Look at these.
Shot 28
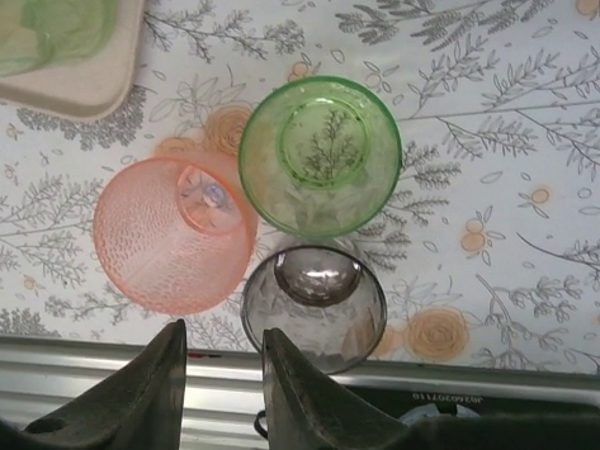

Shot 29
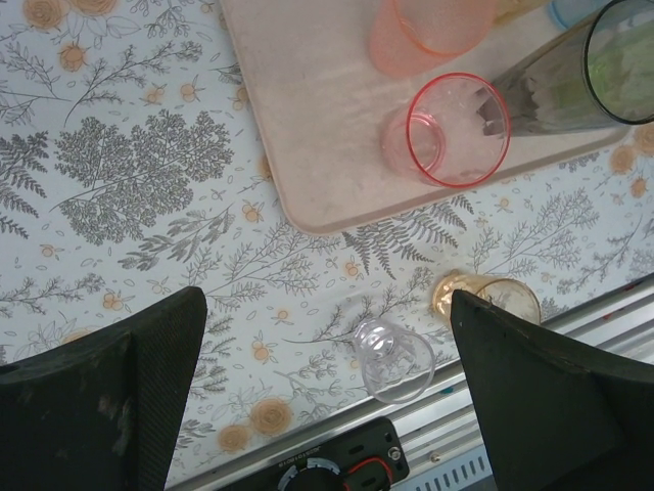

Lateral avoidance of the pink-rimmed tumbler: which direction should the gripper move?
left
